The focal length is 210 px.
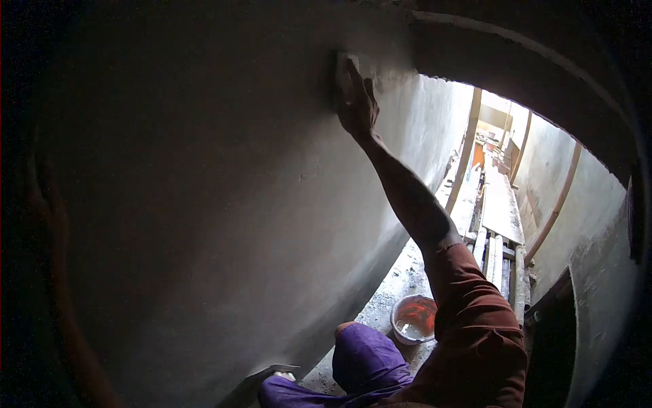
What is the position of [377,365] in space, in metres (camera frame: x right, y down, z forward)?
(0.150, 0.438, 0.459)

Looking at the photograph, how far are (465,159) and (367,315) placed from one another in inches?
42.82

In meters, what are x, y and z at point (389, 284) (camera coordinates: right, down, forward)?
(0.355, 0.397, 1.047)

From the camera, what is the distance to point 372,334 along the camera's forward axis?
1.904 ft

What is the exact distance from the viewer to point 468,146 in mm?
1015

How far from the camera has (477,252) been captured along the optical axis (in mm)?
1038

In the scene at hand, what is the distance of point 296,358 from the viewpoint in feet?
2.757

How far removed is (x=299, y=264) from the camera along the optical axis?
0.569 metres

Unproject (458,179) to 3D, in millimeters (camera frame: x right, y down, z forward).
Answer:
(852, -197, 1120)

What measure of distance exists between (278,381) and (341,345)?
0.832 ft

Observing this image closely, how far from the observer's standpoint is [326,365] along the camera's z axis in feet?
2.326

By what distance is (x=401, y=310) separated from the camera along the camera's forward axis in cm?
83.3

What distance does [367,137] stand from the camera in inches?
16.43

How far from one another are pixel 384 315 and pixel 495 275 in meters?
0.697

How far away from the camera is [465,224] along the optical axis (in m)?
1.364
